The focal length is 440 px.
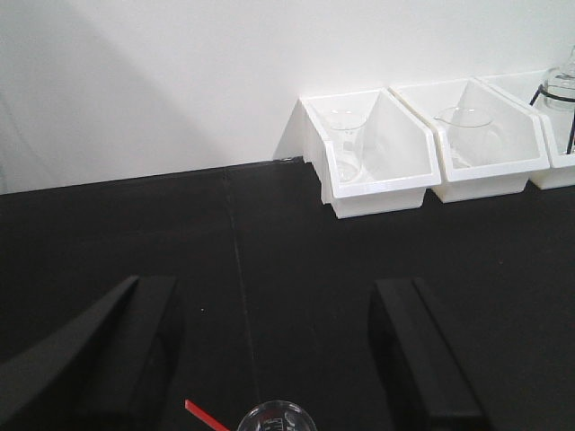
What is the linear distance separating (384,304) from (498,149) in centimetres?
69.1

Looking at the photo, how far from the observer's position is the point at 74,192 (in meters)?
0.748

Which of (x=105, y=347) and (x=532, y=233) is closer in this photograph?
(x=105, y=347)

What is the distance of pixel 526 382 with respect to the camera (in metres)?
0.418

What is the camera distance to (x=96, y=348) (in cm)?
8.2

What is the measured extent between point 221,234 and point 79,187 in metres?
0.298

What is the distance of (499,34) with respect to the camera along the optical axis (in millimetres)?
760

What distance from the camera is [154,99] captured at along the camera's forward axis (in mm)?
714

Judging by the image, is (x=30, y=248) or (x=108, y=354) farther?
(x=30, y=248)

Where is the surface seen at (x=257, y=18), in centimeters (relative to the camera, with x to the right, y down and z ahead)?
(-3.1, -26.8, 67.6)

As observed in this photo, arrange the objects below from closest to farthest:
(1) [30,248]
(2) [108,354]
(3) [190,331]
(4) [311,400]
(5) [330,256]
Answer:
(2) [108,354], (4) [311,400], (3) [190,331], (5) [330,256], (1) [30,248]

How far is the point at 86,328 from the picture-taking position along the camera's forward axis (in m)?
0.085

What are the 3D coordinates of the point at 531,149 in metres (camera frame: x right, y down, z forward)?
(0.364, -0.065, 0.642)

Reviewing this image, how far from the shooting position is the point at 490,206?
654 mm

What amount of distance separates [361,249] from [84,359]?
1.750 ft

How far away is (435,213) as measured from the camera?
645 millimetres

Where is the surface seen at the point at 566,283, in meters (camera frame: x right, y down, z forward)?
(0.336, 0.104, 0.521)

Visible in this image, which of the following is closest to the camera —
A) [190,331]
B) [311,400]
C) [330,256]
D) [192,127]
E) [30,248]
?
[311,400]

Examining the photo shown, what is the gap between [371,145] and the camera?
0.774 m

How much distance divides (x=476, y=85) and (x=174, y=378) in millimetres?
657

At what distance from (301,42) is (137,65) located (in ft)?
0.848

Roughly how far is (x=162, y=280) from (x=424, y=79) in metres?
0.764

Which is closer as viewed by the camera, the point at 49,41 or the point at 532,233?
the point at 532,233
